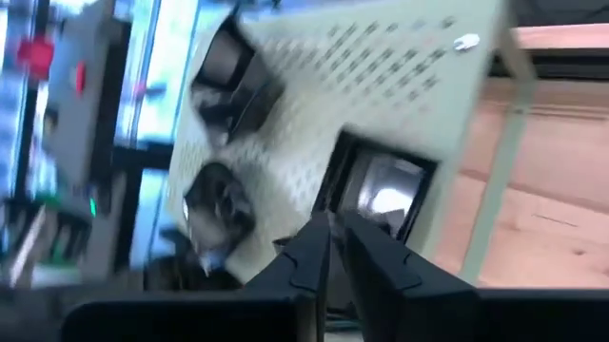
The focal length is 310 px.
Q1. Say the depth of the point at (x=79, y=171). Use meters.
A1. Depth: 0.709m.

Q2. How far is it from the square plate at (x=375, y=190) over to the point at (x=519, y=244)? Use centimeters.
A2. Best guess: 17.1cm.

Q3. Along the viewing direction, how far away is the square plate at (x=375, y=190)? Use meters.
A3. It's roughly 0.172m from the lens.

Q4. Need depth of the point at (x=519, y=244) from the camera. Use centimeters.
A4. About 25.8cm.

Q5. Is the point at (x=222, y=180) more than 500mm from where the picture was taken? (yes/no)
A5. no

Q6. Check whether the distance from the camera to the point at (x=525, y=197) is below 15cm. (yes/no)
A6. no

